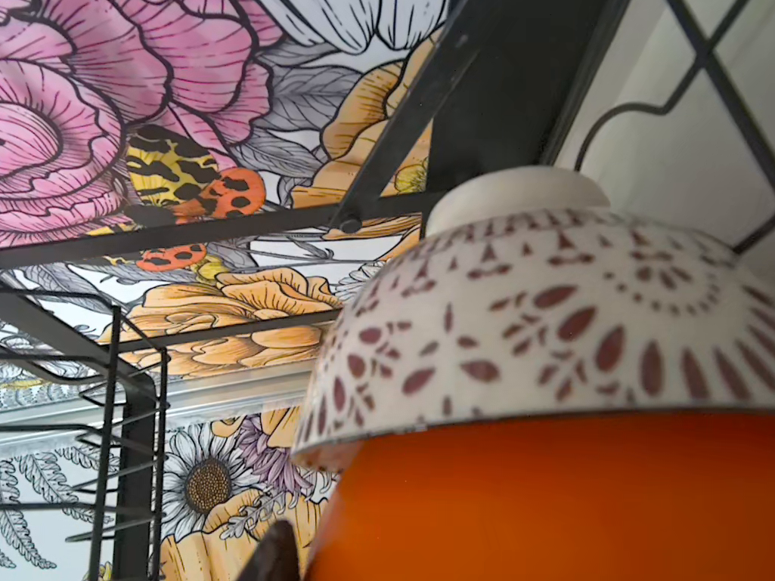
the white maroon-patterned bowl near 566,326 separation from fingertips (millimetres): 54
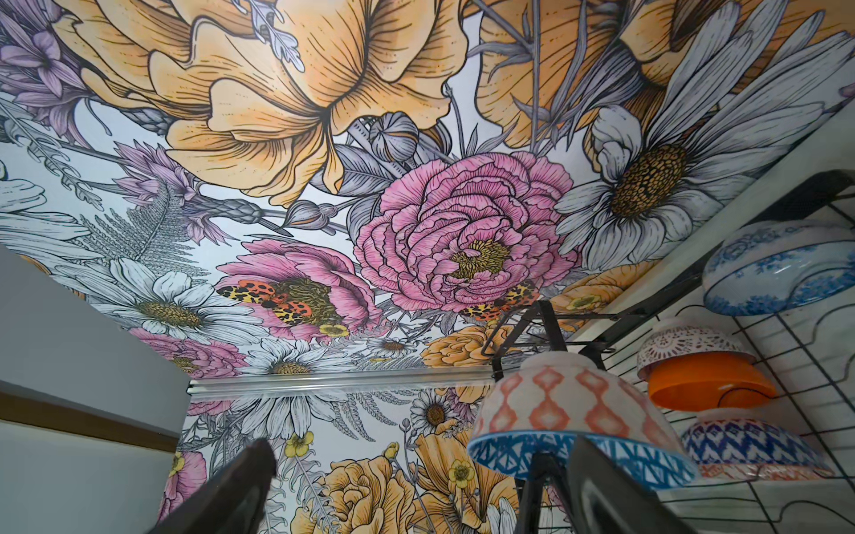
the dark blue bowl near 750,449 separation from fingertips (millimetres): 386
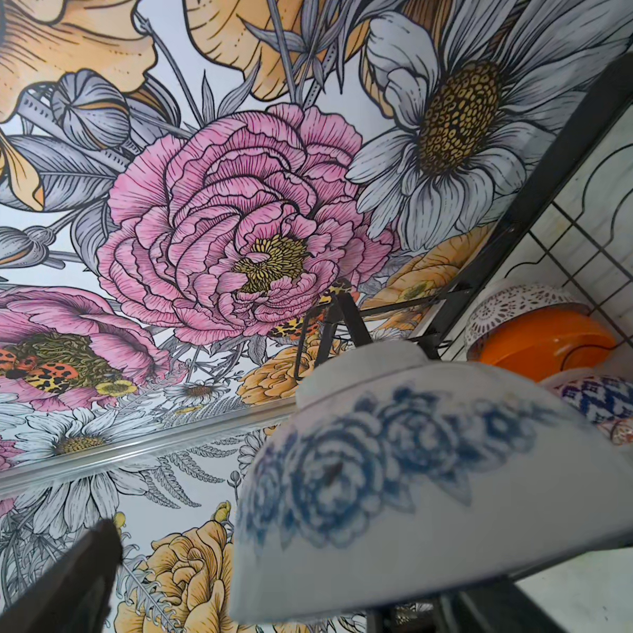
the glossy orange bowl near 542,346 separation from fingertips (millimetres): 336
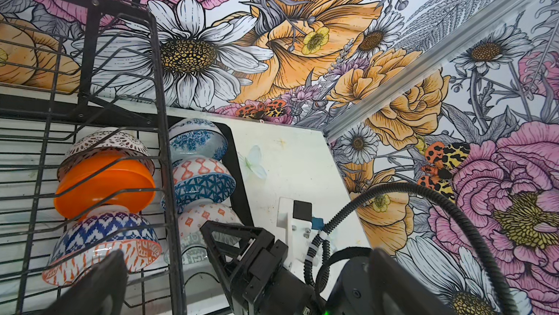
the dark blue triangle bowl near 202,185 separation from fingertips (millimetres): 280
